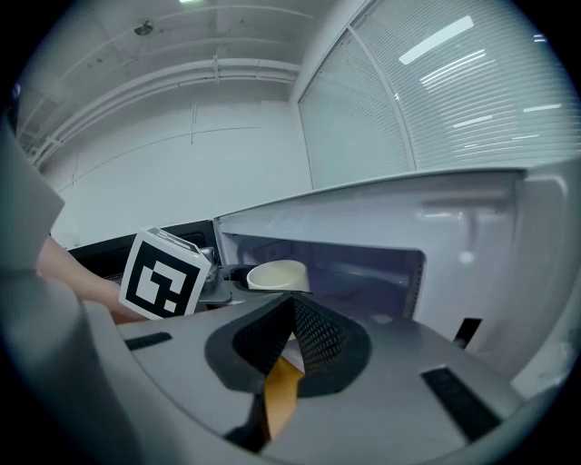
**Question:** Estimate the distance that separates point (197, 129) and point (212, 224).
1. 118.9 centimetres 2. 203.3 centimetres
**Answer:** 2

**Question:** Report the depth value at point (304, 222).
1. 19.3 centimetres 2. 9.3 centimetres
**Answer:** 2

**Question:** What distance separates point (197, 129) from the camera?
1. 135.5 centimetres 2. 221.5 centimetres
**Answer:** 1

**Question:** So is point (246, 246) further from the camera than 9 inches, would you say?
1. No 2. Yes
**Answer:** 2

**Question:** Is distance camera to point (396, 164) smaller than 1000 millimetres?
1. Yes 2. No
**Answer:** 1

